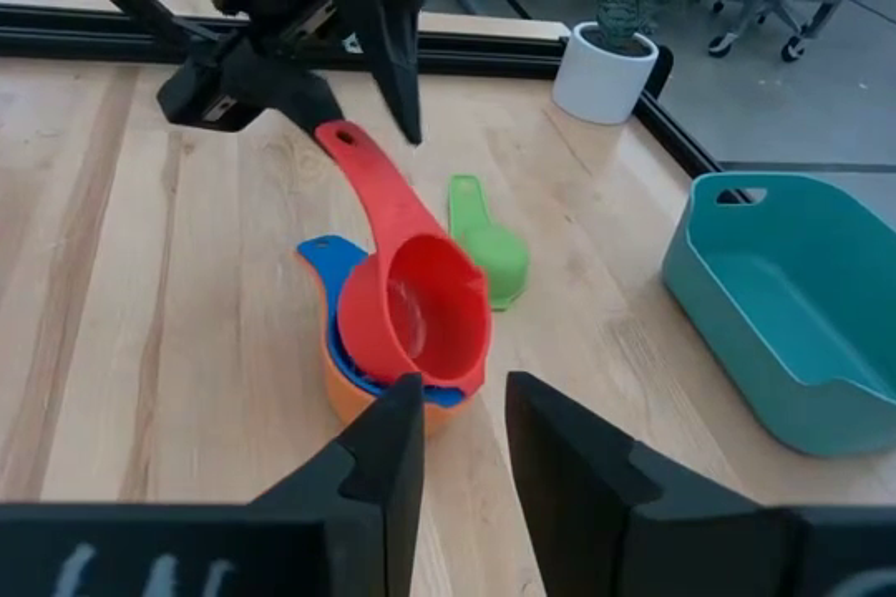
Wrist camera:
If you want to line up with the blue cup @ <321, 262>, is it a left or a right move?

My answer: left.

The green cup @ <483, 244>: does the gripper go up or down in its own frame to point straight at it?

Move down.

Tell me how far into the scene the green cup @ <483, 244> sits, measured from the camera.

Maybe 37.4 centimeters.

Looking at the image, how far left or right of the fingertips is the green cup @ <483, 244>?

Probably 4.0 centimeters right.

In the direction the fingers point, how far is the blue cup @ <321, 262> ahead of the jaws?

The blue cup @ <321, 262>: 19.1 centimeters.

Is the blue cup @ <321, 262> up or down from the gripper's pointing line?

Shift down.

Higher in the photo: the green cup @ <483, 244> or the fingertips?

In the photo, the green cup @ <483, 244> appears higher than the fingertips.

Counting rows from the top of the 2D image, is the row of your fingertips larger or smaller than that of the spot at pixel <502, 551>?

The row number is smaller for the fingertips.

